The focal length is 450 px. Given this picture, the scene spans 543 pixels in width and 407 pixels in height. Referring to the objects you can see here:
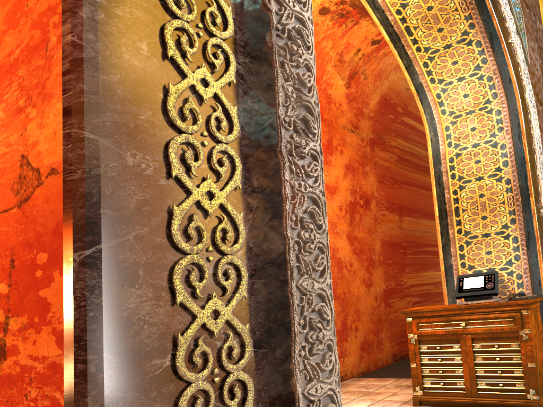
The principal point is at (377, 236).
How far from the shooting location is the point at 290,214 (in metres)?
1.46

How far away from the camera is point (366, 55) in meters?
7.42

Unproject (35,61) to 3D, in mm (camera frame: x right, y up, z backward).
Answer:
(-905, 454, -1174)

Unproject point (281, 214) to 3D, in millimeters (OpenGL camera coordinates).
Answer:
(-344, 72, -1560)

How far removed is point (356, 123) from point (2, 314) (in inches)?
282

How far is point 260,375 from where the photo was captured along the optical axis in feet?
4.55

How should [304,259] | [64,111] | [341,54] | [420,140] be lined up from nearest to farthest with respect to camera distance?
[64,111], [304,259], [341,54], [420,140]

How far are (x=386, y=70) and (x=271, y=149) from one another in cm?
694

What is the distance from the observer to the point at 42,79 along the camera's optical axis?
1.14 meters

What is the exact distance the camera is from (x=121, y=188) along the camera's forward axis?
1.11 meters

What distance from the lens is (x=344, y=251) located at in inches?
283

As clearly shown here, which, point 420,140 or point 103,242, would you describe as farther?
point 420,140

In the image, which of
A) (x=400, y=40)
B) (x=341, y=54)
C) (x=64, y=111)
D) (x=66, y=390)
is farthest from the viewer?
(x=341, y=54)

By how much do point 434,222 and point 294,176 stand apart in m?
8.77

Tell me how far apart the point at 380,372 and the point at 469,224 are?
3.27 m

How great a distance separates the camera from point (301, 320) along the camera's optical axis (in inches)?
55.9

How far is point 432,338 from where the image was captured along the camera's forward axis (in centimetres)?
483

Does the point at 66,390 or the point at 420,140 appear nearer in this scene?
the point at 66,390

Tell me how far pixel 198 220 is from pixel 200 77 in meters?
0.44

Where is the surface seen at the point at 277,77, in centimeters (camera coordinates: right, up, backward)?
(-35, 53, -151)

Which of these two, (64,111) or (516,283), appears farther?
(516,283)

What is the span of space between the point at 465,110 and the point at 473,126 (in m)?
0.21

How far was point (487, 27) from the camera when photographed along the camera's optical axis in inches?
180
